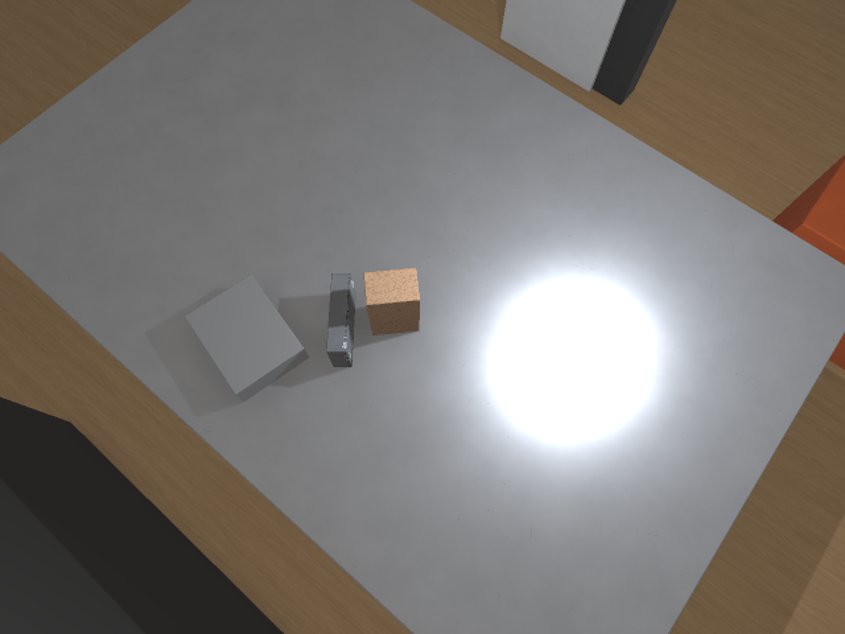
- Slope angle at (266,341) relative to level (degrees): 0 deg
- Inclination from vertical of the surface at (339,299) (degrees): 90 deg
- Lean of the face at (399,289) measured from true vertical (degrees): 90 deg
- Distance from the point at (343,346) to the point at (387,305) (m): 0.080 m
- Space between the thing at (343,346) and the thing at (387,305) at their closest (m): 0.022 m
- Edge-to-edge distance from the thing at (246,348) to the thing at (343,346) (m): 0.035 m
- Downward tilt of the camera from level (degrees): 69 deg
